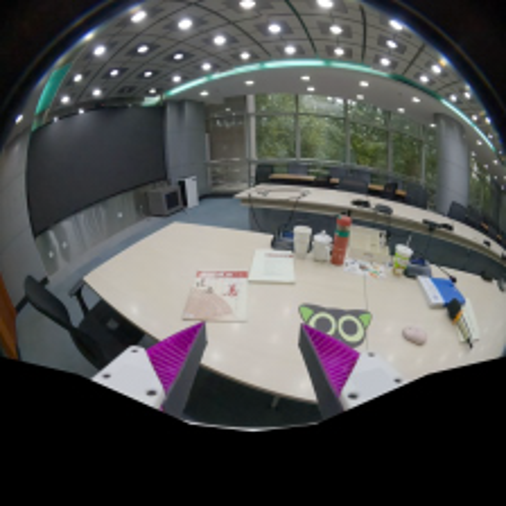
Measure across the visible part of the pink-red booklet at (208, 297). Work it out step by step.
Real size ≈ 20.9 cm
Edges: (188, 297), (245, 297)
Size in pixels = 245 - 188 = 57 px
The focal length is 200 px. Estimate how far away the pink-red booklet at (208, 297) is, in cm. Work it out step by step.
Distance = focal length * real size / size in pixels = 200 * 20.9 / 57 = 73.3 cm
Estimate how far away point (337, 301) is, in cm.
64.3
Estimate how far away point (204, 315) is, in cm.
60.8
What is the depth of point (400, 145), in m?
3.54
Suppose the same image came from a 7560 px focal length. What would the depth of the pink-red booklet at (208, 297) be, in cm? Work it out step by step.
Distance = focal length * real size / size in pixels = 7560 * 20.9 / 57 = 2772.0 cm
